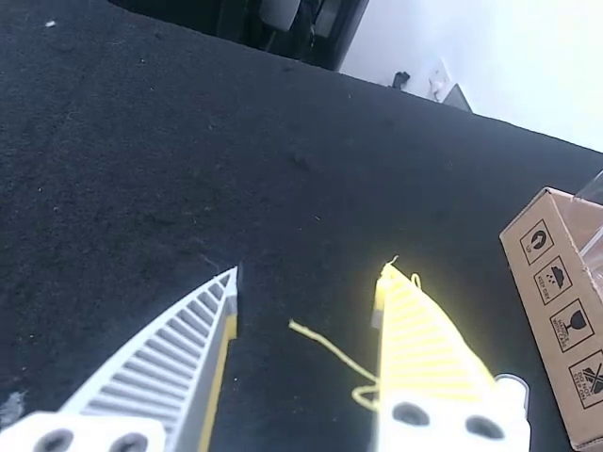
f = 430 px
**Need to know the nearer one: the point at column 512, row 60 or the point at column 116, row 331.**
Of the point at column 512, row 60 and the point at column 116, row 331, the camera is closer to the point at column 116, row 331.

**Does the point at column 134, row 280 lie farther from the camera than the point at column 399, row 340?**
yes

**i need the depth for the point at column 244, row 215
[meters] A rough figure will do.**
The distance between the lens and the point at column 244, row 215 is 0.26 m.

**Tell me if the point at column 396, row 40 is nearer to the camera than 0.9 m.**
no

**Tell me how far into the scene the point at column 171, row 232 sits, measured from the camera. [meters] A rough figure will do.**
The estimated depth of the point at column 171, row 232 from the camera is 0.24 m.

